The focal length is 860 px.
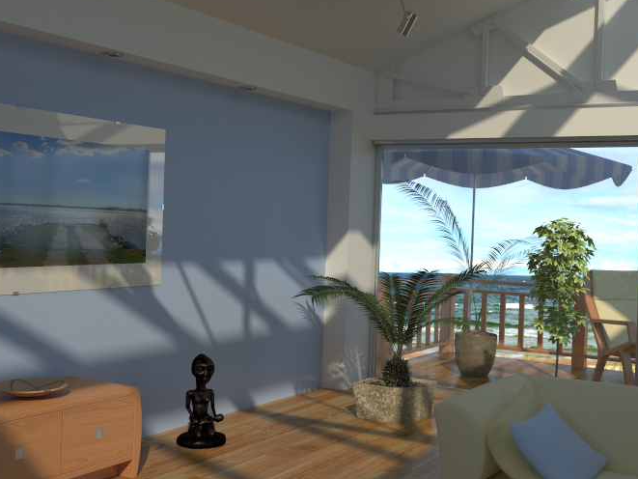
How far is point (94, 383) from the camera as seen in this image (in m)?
4.47

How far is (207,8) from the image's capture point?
5.14 m

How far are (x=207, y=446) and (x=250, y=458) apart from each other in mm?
317

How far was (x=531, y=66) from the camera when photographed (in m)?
6.32

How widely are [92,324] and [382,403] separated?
6.53 ft

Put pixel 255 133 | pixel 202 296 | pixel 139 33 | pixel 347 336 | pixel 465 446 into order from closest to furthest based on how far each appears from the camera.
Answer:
1. pixel 465 446
2. pixel 139 33
3. pixel 202 296
4. pixel 255 133
5. pixel 347 336

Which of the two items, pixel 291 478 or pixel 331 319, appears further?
pixel 331 319

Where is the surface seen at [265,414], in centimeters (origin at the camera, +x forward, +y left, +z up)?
(586, 36, -119)

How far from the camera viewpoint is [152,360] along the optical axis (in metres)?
5.24

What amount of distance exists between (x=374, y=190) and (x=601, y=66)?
2060 millimetres

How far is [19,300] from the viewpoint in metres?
4.43

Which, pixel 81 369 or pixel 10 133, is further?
pixel 81 369

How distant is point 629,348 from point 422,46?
9.10 ft

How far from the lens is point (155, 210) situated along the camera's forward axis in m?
5.20

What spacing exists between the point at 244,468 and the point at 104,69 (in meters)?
2.32

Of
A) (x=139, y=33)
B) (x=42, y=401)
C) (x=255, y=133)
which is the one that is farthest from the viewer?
(x=255, y=133)

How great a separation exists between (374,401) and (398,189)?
1946mm

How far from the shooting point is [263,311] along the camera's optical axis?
20.2ft

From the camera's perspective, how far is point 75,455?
4.08m

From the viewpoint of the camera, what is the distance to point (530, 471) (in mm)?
3183

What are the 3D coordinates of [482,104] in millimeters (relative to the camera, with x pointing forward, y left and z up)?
(6473, -1247, 1030)

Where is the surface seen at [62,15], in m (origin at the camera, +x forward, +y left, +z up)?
(4.32, 1.27, 1.11)

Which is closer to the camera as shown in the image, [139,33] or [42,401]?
[42,401]
